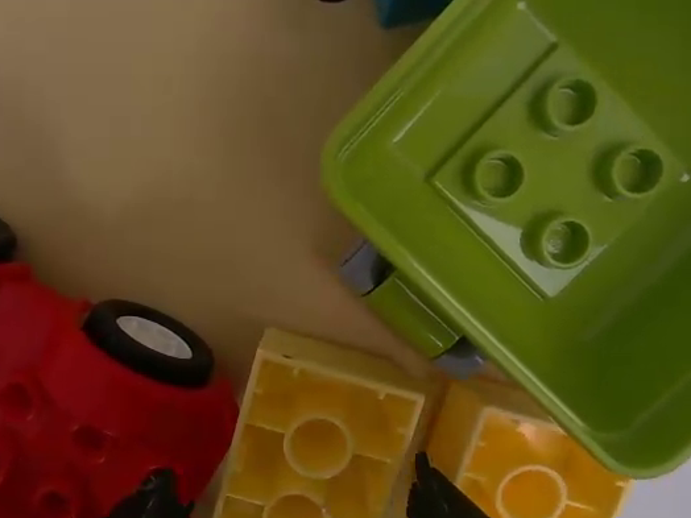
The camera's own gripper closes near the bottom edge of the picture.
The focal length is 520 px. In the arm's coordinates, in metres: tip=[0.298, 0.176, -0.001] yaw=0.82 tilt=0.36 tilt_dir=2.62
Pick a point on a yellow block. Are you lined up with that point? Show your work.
Yellow block: pixel (318, 451)
Spot straight below the gripper: (293, 490)
Gap right in the picture ~ 0.005 m
Gap up in the picture ~ 0.008 m
Picture right, in the arm's axes = (cos(yaw), sin(yaw)) = (cos(0.82), sin(0.82)) = (0.682, 0.731)
Picture up, in the arm's axes = (-sin(yaw), cos(yaw)) = (-0.731, 0.682)
Move = gap right * picture right + gap up * picture up = 0.005 * (0.682, 0.731) + 0.008 * (-0.731, 0.682) = (-0.002, 0.009) m
New position = tip + move = (0.298, 0.176) + (-0.002, 0.009) = (0.296, 0.185) m
Length of the move = sqrt((-0.002)**2 + 0.009**2) = 0.009 m
Lined up (within 0.02 m)? 0.009 < 0.02, so yes
